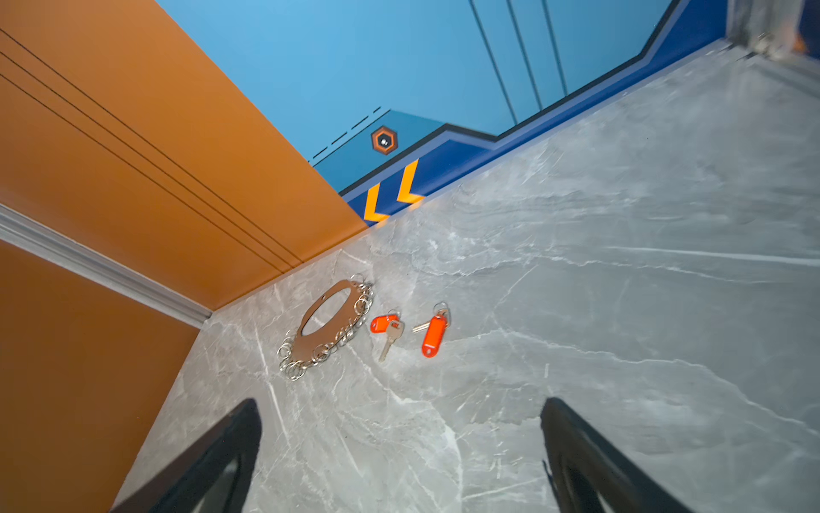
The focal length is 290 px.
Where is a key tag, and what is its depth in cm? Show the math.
Pixel: (440, 323)
Endpoints: (421, 349), (442, 301)
Span in pixels = √((442 − 421)² + (349 − 301)²) = 52 px
Actual span ≈ 6.0 cm
Distance = focal length × actual span / span in pixels = 290 × 6.0 / 52 = 33.5 cm
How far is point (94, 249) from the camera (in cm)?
67.9
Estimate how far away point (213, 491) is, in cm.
7.6
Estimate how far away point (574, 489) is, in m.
0.080
